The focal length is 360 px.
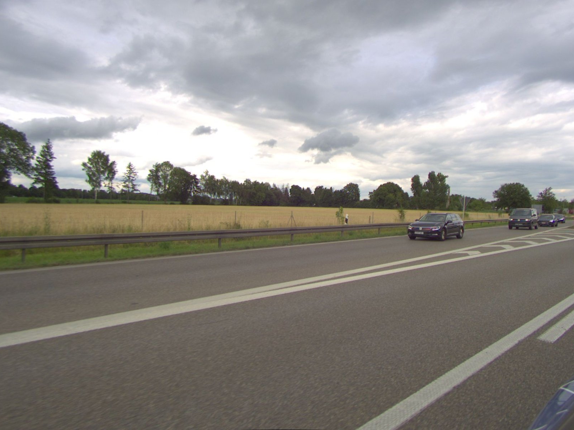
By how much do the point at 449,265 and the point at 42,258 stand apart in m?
11.2

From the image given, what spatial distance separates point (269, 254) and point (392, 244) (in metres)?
6.46

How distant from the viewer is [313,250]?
1306 centimetres

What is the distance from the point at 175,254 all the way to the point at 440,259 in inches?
323

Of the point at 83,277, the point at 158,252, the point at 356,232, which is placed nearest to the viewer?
the point at 83,277

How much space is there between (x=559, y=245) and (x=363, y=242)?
344 inches

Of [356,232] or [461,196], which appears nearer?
[356,232]

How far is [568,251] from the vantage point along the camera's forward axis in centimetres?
1362

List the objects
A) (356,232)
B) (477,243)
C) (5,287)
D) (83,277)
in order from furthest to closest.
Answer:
(356,232)
(477,243)
(83,277)
(5,287)

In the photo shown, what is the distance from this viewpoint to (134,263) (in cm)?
944

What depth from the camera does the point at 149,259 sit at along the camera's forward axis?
33.8 feet

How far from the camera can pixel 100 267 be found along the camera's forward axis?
883cm

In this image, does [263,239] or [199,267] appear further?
[263,239]

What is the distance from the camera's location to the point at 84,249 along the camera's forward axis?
12.1 m

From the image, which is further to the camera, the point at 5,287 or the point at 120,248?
the point at 120,248

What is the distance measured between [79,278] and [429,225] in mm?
16256

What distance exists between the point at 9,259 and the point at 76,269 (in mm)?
2403

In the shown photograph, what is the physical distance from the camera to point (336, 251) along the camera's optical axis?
12698 millimetres

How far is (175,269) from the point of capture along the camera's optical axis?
8560 millimetres

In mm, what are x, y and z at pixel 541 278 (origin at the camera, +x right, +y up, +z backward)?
(5672, -1355, -7978)

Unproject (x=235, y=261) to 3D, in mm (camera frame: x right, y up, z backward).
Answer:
(-1441, -1249, -10041)

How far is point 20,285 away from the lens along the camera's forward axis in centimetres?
670

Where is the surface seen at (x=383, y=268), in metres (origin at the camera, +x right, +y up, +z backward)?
(2.46, -1.31, -9.10)
